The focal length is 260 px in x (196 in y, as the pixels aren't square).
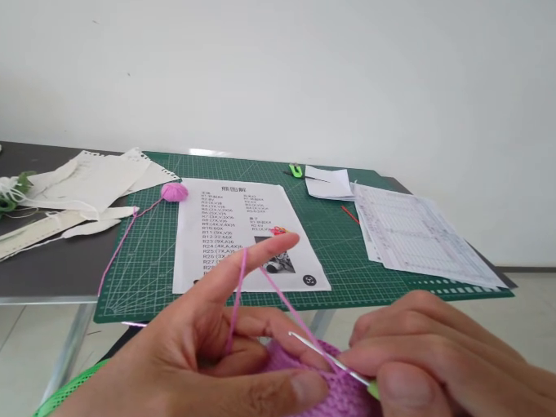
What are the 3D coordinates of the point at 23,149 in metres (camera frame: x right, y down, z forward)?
(-0.467, -0.147, 0.409)

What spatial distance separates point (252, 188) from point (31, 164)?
15.67 inches

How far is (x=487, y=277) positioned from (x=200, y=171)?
559 mm

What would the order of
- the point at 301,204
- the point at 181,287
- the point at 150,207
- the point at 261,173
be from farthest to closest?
the point at 261,173, the point at 301,204, the point at 150,207, the point at 181,287

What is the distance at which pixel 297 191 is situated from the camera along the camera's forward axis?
0.556 m

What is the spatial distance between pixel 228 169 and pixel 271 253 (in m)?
0.452

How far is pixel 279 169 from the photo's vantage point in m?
0.617

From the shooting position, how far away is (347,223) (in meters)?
0.509

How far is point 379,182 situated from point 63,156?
69.3 centimetres

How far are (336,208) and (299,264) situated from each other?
21.1cm

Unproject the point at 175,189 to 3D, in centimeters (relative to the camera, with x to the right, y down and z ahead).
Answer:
(-16.3, -4.0, 39.1)

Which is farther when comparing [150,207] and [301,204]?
[301,204]

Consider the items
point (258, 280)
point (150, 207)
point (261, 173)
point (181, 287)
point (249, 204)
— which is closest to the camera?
point (181, 287)

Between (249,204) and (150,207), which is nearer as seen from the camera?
(150,207)

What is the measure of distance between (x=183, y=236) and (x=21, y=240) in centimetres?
20.0

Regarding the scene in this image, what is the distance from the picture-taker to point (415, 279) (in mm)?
431

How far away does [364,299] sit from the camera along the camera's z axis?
1.227ft

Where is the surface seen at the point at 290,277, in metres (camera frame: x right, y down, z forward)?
(0.016, 0.125, 0.361)

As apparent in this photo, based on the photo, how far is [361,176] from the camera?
0.682 meters

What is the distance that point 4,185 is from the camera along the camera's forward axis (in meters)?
0.296

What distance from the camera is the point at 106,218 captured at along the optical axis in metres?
0.334

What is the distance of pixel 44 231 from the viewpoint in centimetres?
29.1

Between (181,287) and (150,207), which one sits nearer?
(181,287)
